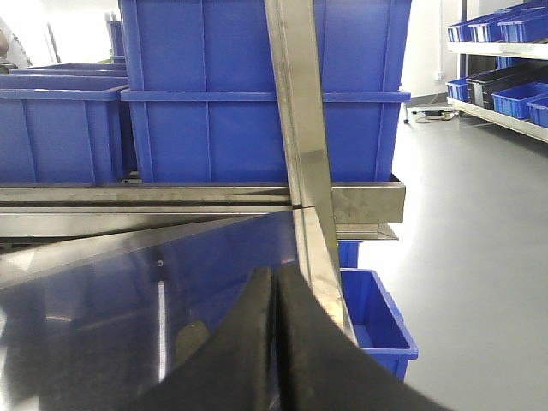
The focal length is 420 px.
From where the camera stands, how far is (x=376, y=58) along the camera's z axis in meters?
0.68

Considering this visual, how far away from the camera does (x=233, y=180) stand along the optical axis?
0.74m

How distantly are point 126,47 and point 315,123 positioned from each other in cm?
31.5

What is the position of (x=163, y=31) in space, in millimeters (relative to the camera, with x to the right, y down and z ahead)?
(-167, -248, 659)

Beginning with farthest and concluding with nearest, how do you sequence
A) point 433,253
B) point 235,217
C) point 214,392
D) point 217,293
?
point 433,253, point 235,217, point 217,293, point 214,392

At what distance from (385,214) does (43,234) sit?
550 millimetres

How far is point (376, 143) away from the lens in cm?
72.2

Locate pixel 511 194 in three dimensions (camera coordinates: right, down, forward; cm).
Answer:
(133.3, 1.4, 238.3)

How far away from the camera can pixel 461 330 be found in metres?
1.44

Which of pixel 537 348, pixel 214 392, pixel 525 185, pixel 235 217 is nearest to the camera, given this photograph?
pixel 214 392

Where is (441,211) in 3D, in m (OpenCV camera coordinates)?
(0.913, 0.101, 2.302)

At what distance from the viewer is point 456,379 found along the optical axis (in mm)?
1254

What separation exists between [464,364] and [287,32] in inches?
46.68

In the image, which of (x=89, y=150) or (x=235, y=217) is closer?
(x=235, y=217)

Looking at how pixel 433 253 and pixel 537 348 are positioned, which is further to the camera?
pixel 433 253

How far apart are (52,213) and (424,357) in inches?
46.14

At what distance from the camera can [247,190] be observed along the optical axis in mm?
692

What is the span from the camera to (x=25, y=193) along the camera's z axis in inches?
27.09

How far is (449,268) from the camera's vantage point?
179.4 cm

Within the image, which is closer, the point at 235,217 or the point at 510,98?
the point at 235,217

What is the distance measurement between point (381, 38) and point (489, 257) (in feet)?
4.86

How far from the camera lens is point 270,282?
0.357 feet

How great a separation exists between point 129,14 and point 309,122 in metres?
0.32
